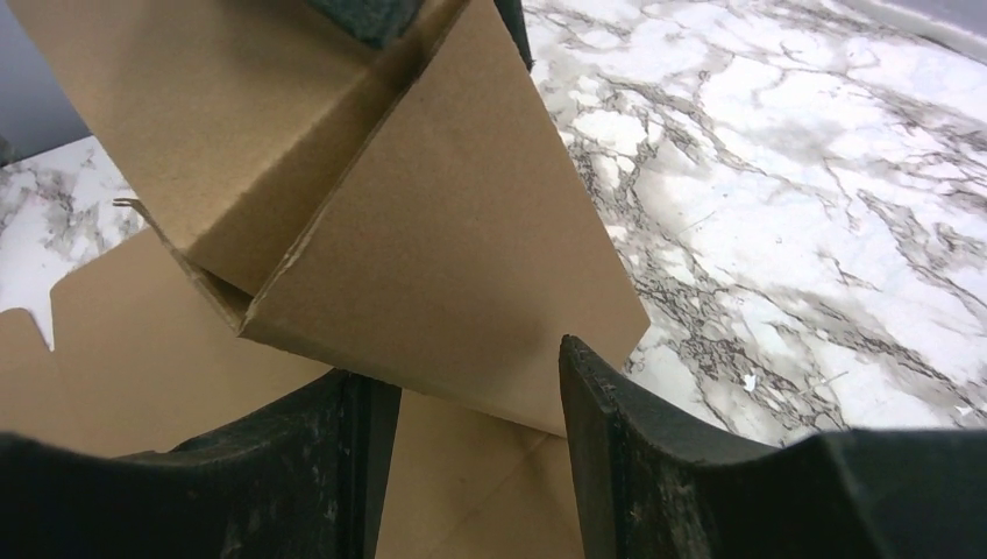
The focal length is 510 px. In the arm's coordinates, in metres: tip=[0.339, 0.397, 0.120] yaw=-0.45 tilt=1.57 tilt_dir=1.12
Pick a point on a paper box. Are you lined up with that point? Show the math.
Paper box: pixel (368, 206)
Spot straight below the gripper: (509, 467)
Offset right in the picture ≈ -0.007 m
Offset up in the picture ≈ -0.021 m, ignoring height (the point only appears above the landing spot because of the viewpoint)
Picture right, in the arm's axes = (cos(yaw), sin(yaw)) = (cos(-0.45), sin(-0.45)) = (0.900, -0.435)
Picture up, in the arm's axes = (-sin(yaw), cos(yaw)) = (0.435, 0.900)
Move = offset right × picture right + offset up × picture up = -0.007 × (0.900, -0.435) + (-0.021) × (0.435, 0.900) = (-0.015, -0.016) m
Goal = tip + move = (0.339, 0.397) + (-0.015, -0.016) = (0.324, 0.381) m
Distance to move = √((-0.015)² + (-0.016)²) = 0.022 m
Lined up (within 0.02 m)? 0.022 ≥ 0.02, so no
